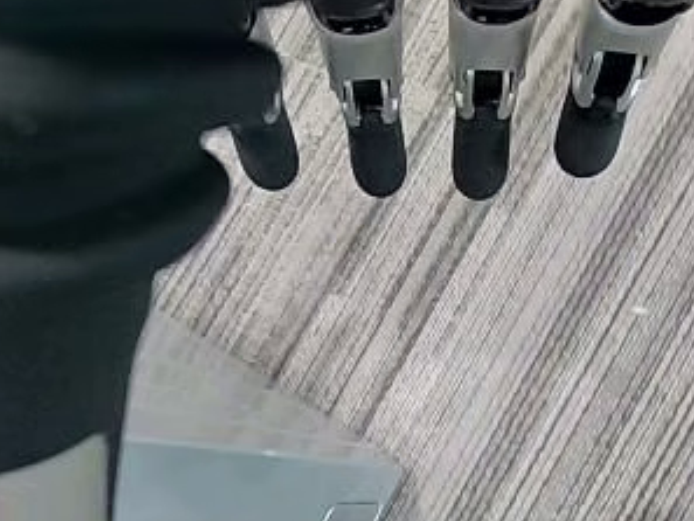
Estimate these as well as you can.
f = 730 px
Given point (599, 297) and point (358, 220), return the one farther from the camera.
Answer: point (358, 220)
What's the depth of point (447, 234) in this frame? [cm] No need to be exact.
Answer: 62
Is point (66, 393) at a shallower depth than point (634, 255)?
Answer: Yep
Pick the nearer of point (160, 477) and point (671, 487).
Answer: point (160, 477)
Point (447, 234) from point (634, 255), distance? [cm] No need to be exact.
Answer: 15
